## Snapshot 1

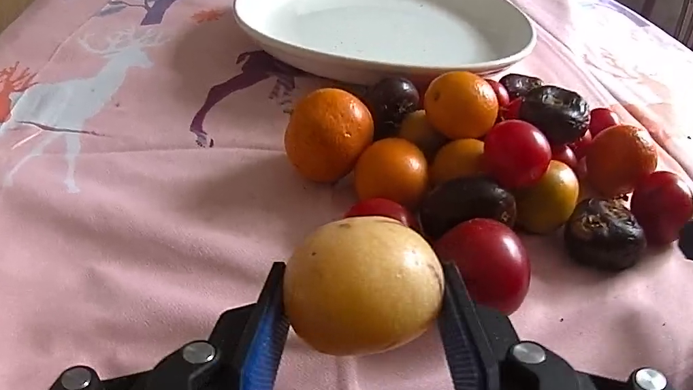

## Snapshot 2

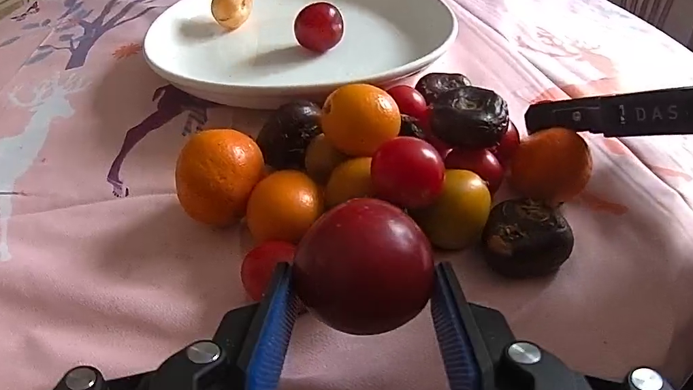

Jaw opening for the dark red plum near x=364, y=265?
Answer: 0.038 meters
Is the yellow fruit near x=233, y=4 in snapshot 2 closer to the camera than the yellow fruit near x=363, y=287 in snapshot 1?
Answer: No
